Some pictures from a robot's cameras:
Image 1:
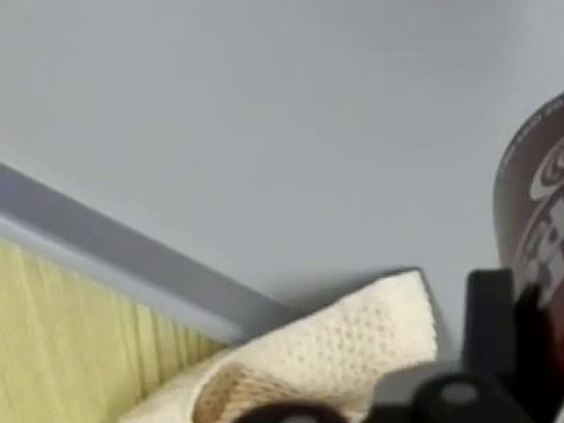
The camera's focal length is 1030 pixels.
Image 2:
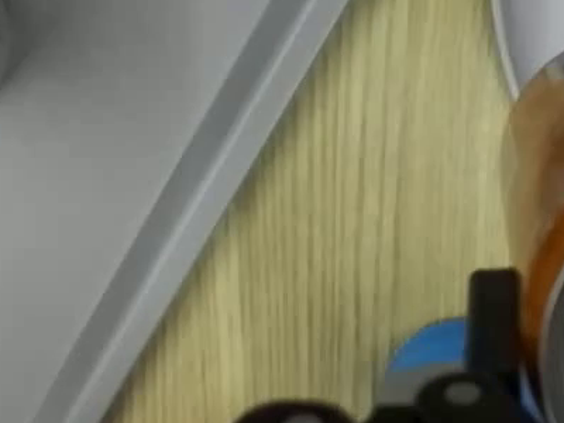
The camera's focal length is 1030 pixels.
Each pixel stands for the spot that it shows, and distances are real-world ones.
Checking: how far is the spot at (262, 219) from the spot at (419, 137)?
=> 60 mm.
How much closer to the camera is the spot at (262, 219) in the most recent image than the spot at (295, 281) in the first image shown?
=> 67 mm.
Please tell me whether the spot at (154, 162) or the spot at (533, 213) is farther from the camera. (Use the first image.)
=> The spot at (154, 162).
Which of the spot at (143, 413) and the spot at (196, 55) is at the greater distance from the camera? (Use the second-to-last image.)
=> The spot at (143, 413).
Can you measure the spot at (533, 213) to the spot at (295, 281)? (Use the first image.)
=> 262 mm.
